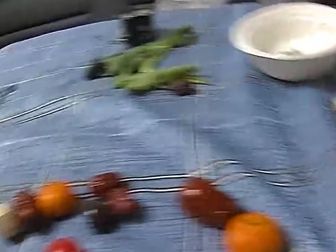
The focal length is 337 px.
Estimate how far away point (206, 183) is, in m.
0.242
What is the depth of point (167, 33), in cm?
54.8
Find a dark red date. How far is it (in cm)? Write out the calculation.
Location: (208, 204)
Opposite edges: (195, 220), (219, 188)
Span in the image = √((219 − 195)² + (220 − 188)²) = 40 px
Actual span ≈ 2.8 cm
Depth = focal length × actual span / span in the image = 337 × 2.8 / 40 = 23.6 cm
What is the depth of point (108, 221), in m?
0.251
